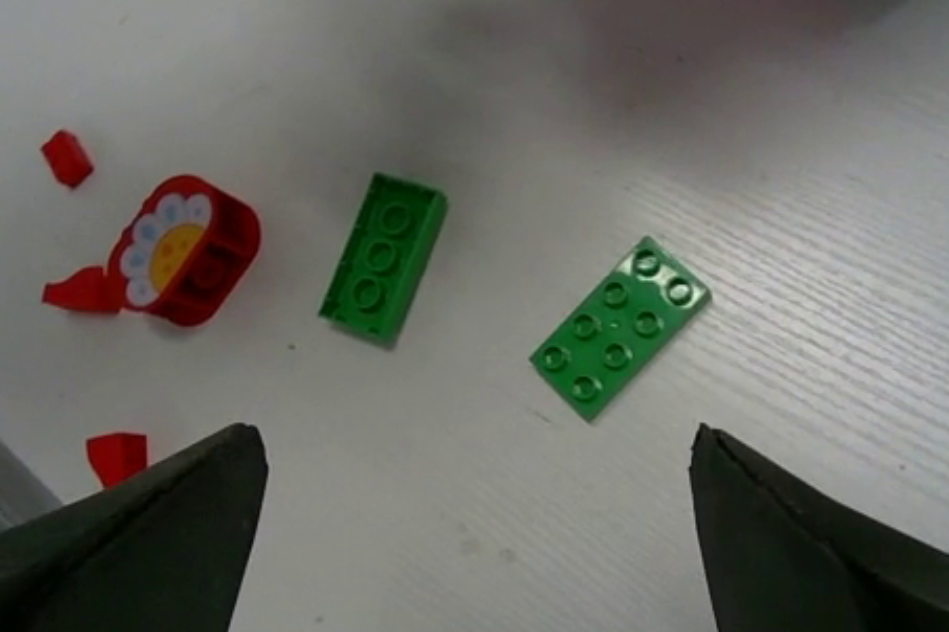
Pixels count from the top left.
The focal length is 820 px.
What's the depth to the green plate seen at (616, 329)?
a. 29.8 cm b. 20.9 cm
a. 29.8 cm

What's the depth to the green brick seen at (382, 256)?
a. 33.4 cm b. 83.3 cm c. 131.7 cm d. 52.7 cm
a. 33.4 cm

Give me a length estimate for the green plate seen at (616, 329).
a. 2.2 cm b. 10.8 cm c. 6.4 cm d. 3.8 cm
c. 6.4 cm

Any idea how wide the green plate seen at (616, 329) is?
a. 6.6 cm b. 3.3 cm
b. 3.3 cm

